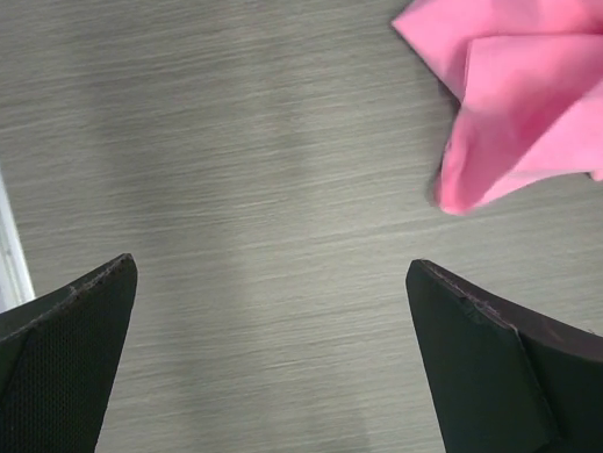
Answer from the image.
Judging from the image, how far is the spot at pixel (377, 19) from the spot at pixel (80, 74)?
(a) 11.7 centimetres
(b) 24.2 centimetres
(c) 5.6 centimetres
(b)
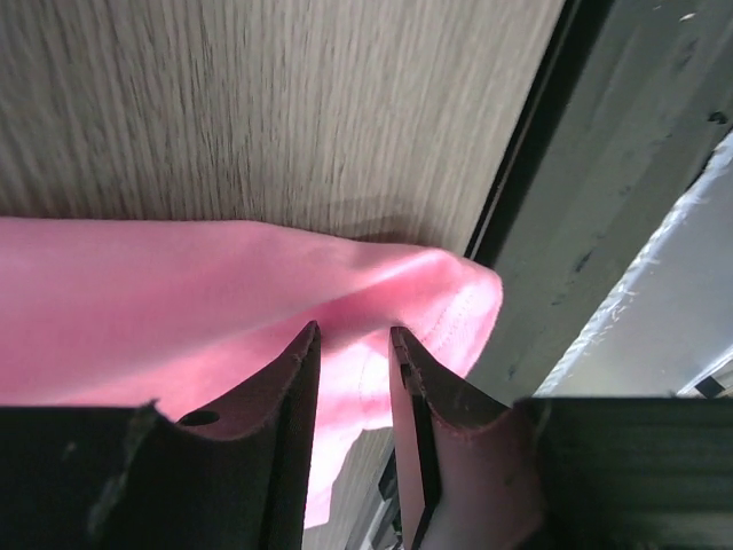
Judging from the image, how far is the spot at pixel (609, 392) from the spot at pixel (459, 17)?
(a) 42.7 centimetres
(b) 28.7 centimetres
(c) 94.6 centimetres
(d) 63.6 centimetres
(a)
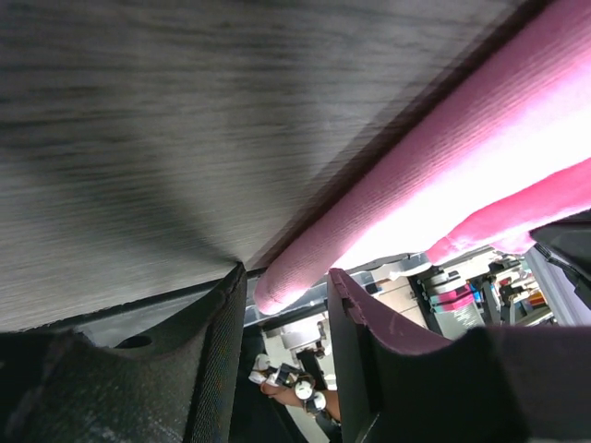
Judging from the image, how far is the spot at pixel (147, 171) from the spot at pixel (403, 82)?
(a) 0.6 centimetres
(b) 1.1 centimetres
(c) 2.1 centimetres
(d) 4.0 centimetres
(d)
